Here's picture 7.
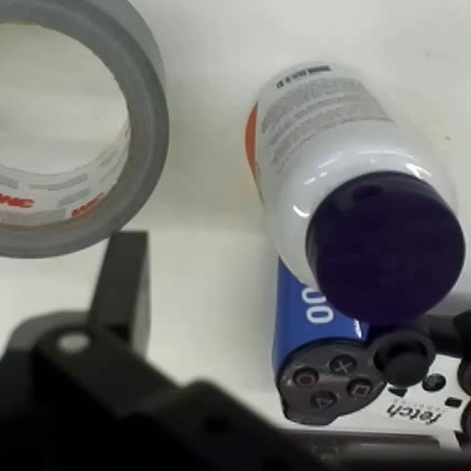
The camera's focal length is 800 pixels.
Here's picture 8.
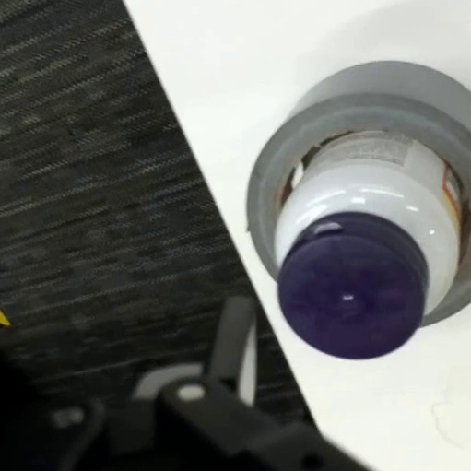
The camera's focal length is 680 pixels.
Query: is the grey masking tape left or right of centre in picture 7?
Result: Left.
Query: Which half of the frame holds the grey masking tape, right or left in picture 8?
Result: Right.
